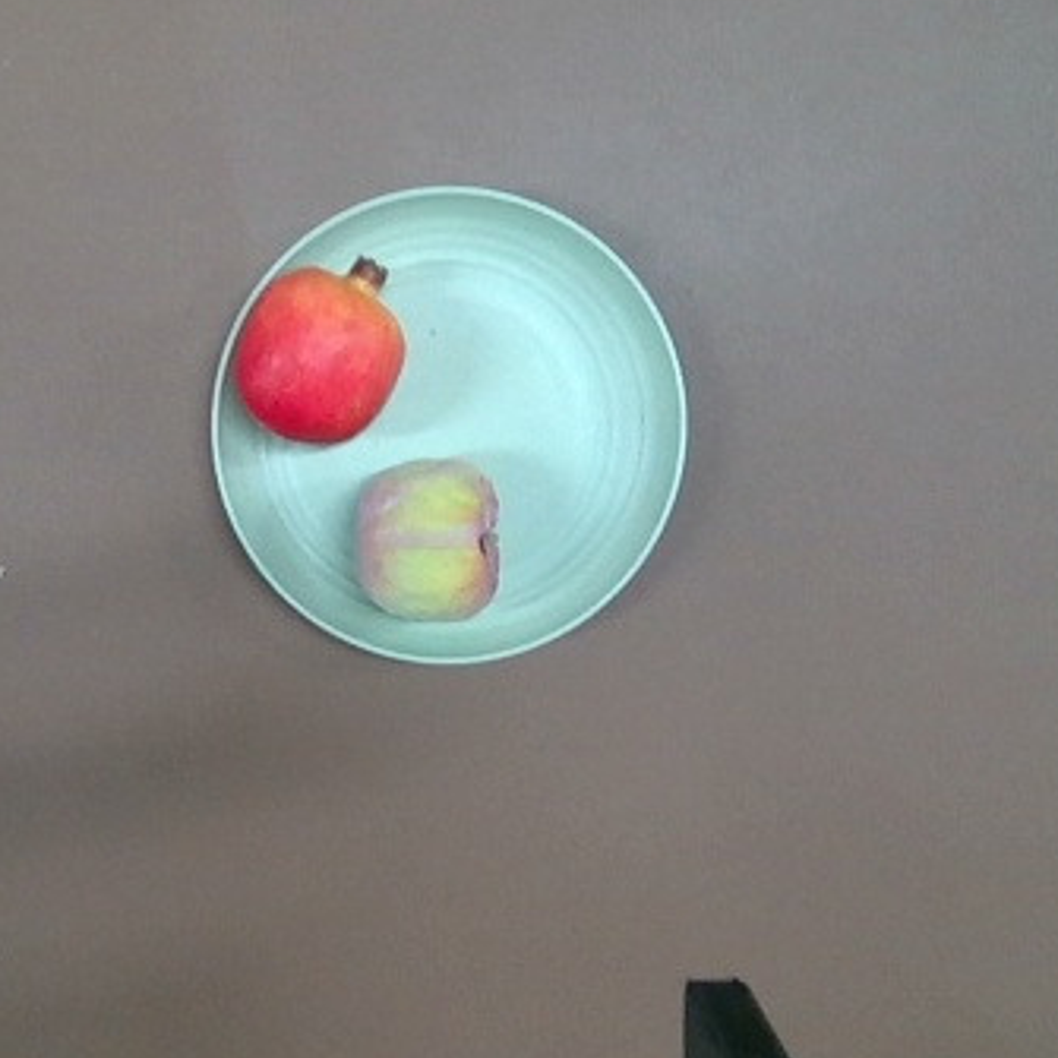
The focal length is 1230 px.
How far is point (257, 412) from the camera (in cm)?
55.0
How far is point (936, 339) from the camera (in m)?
0.590
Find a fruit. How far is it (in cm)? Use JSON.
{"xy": [323, 342], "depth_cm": 53.0}
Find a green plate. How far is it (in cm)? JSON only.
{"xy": [541, 364], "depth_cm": 59.5}
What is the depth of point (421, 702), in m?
0.626
